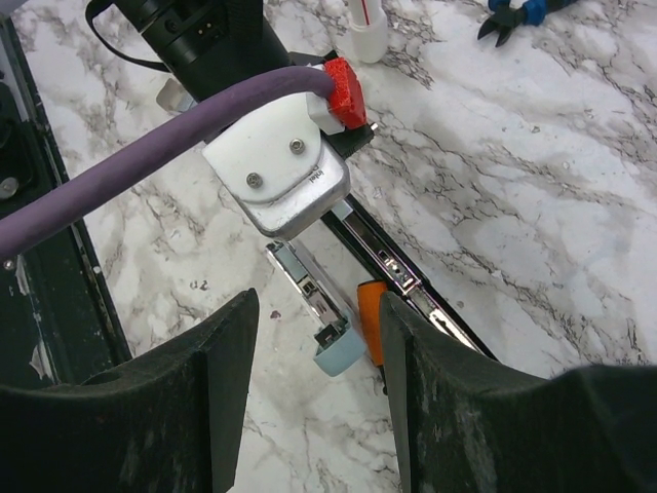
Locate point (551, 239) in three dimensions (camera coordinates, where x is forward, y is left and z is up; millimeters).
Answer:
(314, -173, 8)

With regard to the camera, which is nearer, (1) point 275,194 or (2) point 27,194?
(1) point 275,194

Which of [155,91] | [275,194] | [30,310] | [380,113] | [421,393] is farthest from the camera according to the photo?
[155,91]

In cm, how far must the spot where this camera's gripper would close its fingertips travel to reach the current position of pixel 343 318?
14.5

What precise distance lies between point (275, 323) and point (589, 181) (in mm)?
284

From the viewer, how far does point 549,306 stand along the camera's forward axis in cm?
30.0

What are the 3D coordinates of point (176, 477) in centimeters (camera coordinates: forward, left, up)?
(7.4, 2.9, -4.2)

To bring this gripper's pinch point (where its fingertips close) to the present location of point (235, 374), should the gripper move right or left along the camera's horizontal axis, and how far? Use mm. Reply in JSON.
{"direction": "left", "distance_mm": 22}

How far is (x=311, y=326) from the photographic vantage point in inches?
13.47

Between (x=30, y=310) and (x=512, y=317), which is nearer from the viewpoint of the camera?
(x=512, y=317)

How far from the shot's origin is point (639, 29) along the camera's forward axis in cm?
34.9

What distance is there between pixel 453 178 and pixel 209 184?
241mm

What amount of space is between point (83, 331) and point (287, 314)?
0.717ft

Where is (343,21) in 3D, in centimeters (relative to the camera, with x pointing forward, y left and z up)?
(43.8, -1.3, 25.1)

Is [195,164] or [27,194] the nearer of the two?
[195,164]

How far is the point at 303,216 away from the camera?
0.155m

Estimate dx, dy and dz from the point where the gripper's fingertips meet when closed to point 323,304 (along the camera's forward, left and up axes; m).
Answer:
(0.155, 0.000, -0.022)

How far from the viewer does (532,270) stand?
311 millimetres

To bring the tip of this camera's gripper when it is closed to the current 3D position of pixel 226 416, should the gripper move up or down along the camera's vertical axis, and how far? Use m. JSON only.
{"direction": "down", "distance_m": 0.025}

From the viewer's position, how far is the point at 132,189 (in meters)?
0.440

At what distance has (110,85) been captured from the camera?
503 millimetres

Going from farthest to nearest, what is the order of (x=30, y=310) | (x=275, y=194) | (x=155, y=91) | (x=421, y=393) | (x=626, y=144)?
1. (x=155, y=91)
2. (x=30, y=310)
3. (x=626, y=144)
4. (x=275, y=194)
5. (x=421, y=393)

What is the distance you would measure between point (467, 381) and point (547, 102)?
361 millimetres

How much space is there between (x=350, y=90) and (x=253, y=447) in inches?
11.66

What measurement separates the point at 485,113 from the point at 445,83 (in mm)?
51

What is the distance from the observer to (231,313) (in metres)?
0.118

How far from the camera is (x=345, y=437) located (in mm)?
308
